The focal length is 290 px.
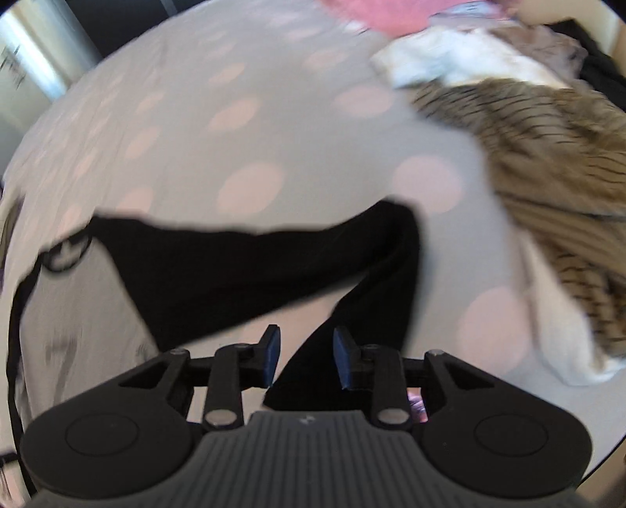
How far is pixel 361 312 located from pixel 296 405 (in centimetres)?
7.8

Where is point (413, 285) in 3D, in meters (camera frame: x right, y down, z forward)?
(0.080, 0.017, 0.214)

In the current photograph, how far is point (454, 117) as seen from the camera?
0.900 feet

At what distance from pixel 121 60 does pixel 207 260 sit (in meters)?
1.090

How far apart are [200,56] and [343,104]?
43.0cm

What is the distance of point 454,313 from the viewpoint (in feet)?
0.675

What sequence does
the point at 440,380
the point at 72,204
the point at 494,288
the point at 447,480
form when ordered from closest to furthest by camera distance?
the point at 447,480 < the point at 440,380 < the point at 494,288 < the point at 72,204

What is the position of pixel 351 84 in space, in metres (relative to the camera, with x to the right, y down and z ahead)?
(0.058, -0.243, 0.342)

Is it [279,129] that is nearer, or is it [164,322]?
[164,322]

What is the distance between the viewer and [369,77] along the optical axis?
1.126ft

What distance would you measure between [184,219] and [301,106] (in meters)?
0.203

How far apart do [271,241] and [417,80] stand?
10.94 inches

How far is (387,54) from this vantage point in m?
0.313

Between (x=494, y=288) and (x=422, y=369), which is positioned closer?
(x=422, y=369)

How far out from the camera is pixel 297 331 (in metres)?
0.225

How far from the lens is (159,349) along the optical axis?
0.774 feet

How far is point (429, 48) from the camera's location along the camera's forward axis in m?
0.266

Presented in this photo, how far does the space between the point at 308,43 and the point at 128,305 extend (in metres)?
0.508

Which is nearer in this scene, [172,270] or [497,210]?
[497,210]

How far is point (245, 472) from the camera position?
40 millimetres

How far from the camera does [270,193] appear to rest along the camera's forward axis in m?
0.287

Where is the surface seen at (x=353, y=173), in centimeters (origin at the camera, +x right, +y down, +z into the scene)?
(4.5, -8.8, 27.7)

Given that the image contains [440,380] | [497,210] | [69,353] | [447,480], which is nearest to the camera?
[447,480]
